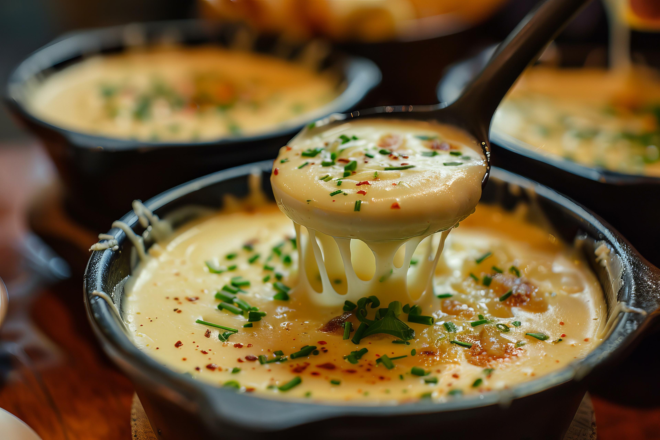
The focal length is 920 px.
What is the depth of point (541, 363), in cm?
25.7
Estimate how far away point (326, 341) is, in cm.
26.8
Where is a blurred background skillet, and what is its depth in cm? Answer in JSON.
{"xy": [160, 157], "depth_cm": 34.8}
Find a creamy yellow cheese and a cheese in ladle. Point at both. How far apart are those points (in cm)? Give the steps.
Creamy yellow cheese: at (303, 321), depth ≈ 27.8 cm
Cheese in ladle: at (375, 202), depth ≈ 25.1 cm
Offset across the image ≈ 4.1 cm
Depth offset = 27.8 − 25.1 = 2.7 cm
Distance = √(offset across the image² + depth offset²) = √(4.1² + 2.7²) = 4.9 cm
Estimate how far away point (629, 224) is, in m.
0.31
